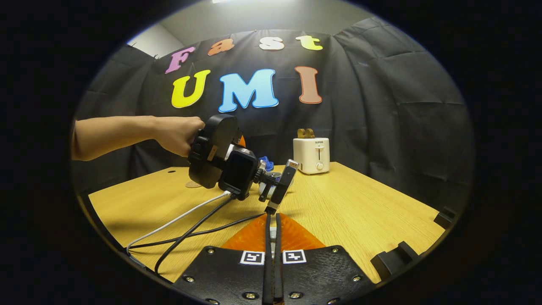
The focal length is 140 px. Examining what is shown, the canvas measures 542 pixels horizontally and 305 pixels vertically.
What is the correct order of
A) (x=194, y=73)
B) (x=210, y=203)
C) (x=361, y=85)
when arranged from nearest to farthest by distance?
1. (x=210, y=203)
2. (x=361, y=85)
3. (x=194, y=73)

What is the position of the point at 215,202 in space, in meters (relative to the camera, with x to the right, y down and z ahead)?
(-0.155, 0.144, 0.329)

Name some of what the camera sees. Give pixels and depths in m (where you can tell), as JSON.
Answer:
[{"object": "small round coaster", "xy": [193, 184]}, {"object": "white toaster", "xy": [311, 156], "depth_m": 0.524}]

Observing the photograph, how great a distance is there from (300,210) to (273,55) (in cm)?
97.0

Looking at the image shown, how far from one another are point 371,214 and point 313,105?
0.706m

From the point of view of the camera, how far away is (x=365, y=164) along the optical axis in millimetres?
627

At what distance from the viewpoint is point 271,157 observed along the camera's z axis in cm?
76.0

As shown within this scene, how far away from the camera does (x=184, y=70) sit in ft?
2.145

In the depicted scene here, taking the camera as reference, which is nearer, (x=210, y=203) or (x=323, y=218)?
(x=323, y=218)

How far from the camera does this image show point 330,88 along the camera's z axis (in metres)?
0.707

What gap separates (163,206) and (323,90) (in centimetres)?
98.8

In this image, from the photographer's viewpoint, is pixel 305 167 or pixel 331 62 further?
pixel 331 62

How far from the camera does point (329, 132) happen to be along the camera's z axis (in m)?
0.746

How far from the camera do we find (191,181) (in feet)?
1.667

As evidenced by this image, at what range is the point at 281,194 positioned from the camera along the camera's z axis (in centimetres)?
21.2

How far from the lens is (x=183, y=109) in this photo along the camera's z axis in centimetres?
69.4

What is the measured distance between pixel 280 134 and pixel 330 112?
0.346m

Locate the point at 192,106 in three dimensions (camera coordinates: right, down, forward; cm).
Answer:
(-50.2, -35.2, 69.5)
